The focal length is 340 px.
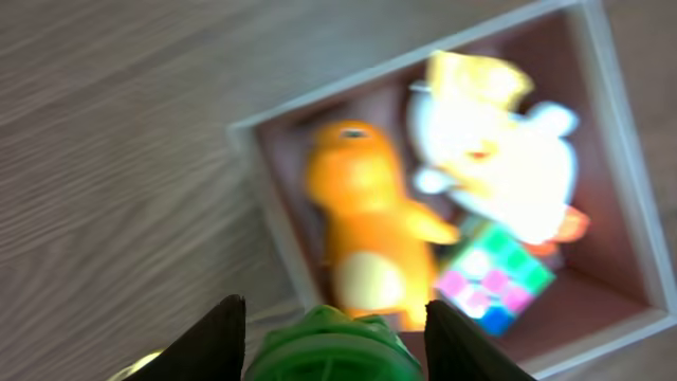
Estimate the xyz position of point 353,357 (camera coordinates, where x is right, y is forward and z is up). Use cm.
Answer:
(0.3, 7.3, -3.5)

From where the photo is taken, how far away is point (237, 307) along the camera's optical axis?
8.8cm

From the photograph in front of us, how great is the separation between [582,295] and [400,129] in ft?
0.584

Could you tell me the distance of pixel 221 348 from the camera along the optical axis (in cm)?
7.7

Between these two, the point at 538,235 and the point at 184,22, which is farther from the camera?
the point at 184,22

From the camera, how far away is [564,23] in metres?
0.188

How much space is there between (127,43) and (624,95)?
0.386 metres

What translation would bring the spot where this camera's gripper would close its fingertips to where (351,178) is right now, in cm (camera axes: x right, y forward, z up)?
(0.8, 11.0, 4.2)

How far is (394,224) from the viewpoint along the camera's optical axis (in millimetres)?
214

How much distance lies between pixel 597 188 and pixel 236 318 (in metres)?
0.231

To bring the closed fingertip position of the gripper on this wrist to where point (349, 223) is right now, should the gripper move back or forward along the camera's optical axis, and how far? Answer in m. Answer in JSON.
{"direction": "forward", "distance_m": 0.123}

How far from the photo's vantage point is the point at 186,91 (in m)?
0.255

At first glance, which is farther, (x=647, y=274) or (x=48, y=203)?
(x=48, y=203)

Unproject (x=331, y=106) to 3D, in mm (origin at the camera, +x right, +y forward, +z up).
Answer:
(-6, 256, 63)

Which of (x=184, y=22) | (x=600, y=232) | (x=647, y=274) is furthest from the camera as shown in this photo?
(x=184, y=22)

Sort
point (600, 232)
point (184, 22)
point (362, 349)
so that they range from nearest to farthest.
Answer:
point (362, 349)
point (600, 232)
point (184, 22)

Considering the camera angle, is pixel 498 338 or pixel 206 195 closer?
pixel 498 338

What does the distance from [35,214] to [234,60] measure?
192 mm

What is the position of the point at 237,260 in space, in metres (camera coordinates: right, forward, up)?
(-0.081, 0.272, -0.055)

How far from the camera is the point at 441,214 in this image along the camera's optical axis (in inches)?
10.81

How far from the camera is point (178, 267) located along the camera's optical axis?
270mm

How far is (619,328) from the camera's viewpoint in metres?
0.204

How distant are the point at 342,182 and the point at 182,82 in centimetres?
14.9

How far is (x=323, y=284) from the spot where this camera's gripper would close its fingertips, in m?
0.122

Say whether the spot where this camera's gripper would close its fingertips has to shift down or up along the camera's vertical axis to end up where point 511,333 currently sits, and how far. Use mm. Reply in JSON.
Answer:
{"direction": "down", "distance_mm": 64}

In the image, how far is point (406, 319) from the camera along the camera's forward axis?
0.703 feet

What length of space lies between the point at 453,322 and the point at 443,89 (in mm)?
135
